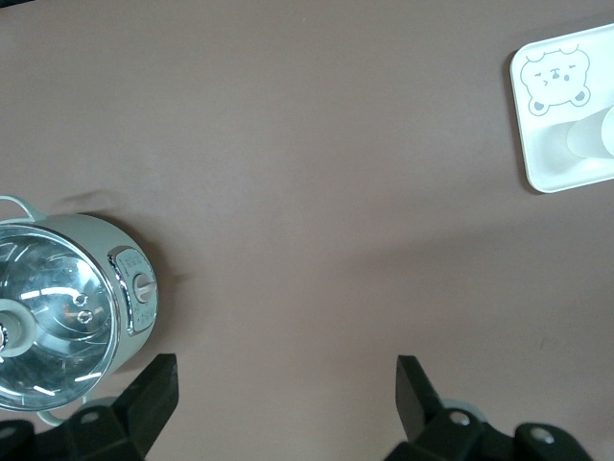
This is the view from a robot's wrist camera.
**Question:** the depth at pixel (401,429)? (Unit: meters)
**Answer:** Maybe 0.616 meters.

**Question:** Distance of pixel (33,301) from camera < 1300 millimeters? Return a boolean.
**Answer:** true

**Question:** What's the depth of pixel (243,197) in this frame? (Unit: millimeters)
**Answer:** It's 575 millimeters away.

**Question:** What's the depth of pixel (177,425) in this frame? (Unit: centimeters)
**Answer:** About 61.7 centimeters from the camera.

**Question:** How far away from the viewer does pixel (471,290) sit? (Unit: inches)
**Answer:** That's 23.2 inches.

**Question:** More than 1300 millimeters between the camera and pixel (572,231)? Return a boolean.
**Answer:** false

